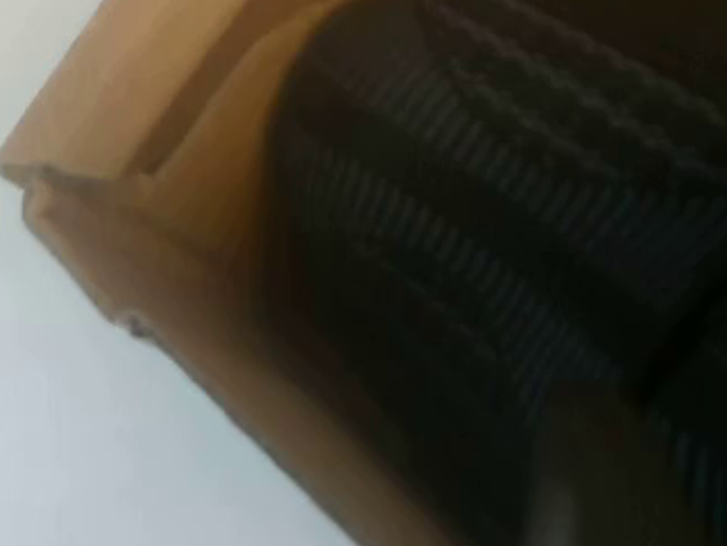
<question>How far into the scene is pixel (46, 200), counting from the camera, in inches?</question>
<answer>7.8 in</answer>
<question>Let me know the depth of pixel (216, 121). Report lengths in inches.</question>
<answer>8.4 in</answer>
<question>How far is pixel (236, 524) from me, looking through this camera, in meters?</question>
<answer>0.319 m</answer>
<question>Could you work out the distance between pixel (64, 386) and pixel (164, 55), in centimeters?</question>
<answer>17.8 cm</answer>
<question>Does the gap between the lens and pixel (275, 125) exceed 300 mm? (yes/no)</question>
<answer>No</answer>
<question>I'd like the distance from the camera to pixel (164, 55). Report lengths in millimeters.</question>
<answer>201 mm</answer>
